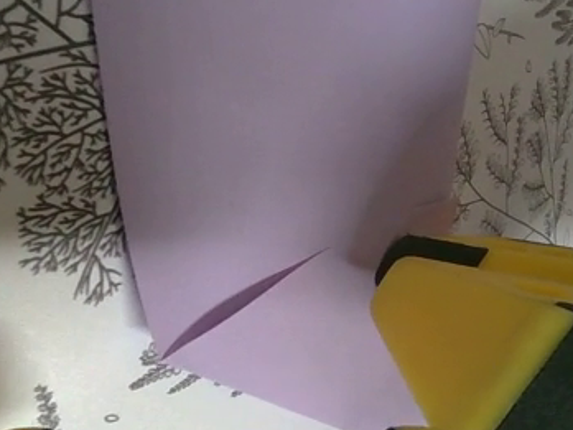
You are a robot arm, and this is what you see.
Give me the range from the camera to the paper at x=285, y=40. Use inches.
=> 4.7 in
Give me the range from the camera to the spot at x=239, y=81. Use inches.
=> 4.5 in
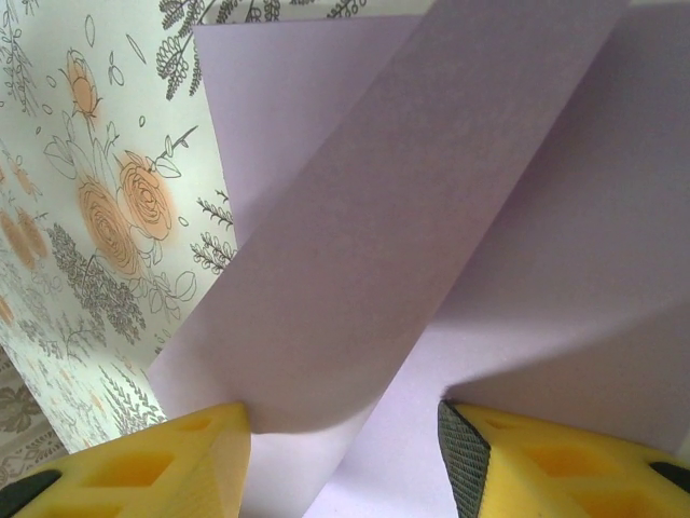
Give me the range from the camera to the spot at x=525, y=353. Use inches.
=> 2.9 in
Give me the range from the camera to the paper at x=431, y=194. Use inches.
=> 2.4 in
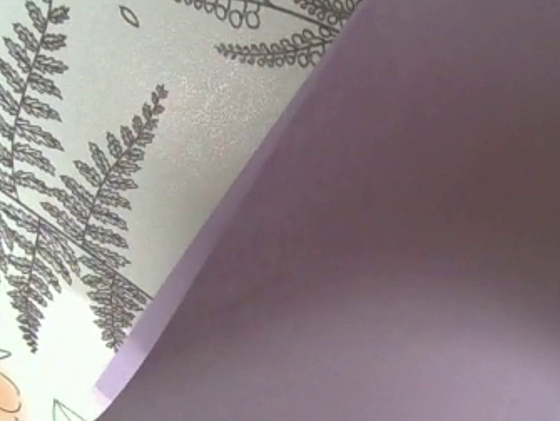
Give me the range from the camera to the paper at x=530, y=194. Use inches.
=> 2.9 in
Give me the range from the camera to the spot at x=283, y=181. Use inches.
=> 3.4 in
